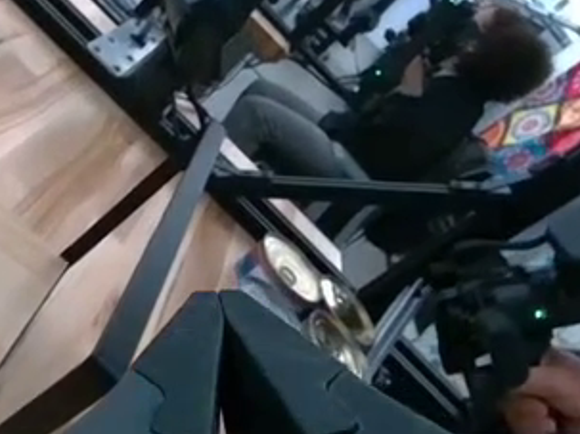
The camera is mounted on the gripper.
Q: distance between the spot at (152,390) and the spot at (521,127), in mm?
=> 4620
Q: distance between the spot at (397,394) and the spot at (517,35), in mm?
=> 1441
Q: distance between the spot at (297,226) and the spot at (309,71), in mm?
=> 1337
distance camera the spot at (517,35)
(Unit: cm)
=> 193.0
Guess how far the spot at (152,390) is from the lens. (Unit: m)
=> 0.067
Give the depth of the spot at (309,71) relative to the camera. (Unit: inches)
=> 80.5
